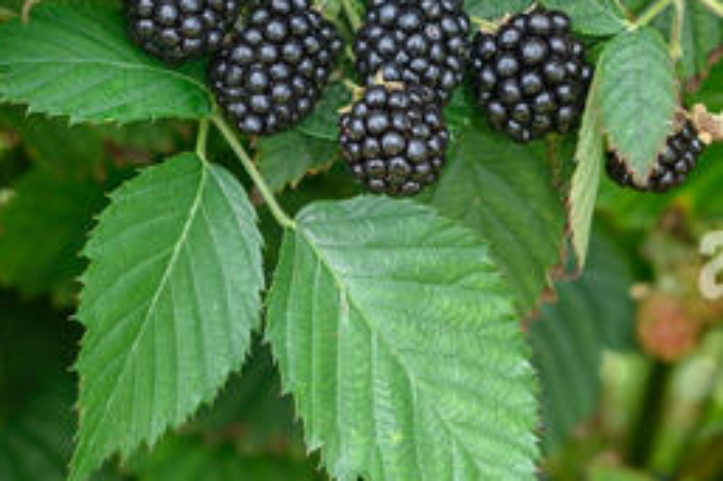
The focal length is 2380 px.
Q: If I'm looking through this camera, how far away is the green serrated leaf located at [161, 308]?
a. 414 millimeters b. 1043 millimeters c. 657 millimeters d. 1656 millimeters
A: a. 414 millimeters
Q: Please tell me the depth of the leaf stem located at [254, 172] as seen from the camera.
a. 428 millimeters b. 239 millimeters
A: a. 428 millimeters
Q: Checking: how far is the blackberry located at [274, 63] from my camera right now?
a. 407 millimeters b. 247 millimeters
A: a. 407 millimeters
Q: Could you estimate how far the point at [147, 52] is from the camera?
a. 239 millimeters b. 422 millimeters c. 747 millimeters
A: b. 422 millimeters
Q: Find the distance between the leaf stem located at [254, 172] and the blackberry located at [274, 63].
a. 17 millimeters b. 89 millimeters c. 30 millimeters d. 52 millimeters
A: c. 30 millimeters
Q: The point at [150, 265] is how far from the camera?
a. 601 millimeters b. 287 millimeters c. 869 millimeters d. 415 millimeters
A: d. 415 millimeters
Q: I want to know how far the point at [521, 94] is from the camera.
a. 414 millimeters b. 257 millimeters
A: a. 414 millimeters
